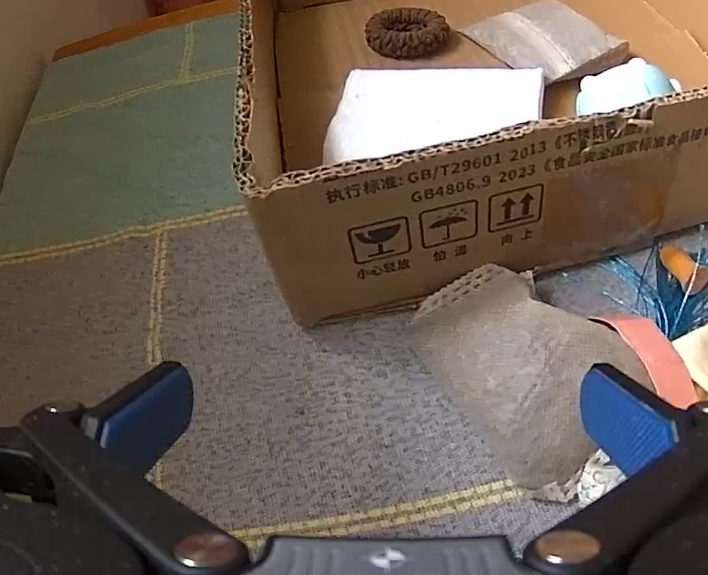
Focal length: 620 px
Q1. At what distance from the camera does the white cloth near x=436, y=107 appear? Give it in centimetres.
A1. approx. 26.7 centimetres

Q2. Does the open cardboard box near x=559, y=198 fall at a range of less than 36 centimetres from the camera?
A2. yes

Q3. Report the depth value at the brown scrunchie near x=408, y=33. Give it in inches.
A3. approx. 12.1 inches

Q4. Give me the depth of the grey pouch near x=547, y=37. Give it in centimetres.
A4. approx. 28.0 centimetres

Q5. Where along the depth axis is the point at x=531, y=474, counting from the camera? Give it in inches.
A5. approx. 7.3 inches

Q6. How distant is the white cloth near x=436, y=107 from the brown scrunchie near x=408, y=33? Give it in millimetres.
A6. approx. 69 millimetres

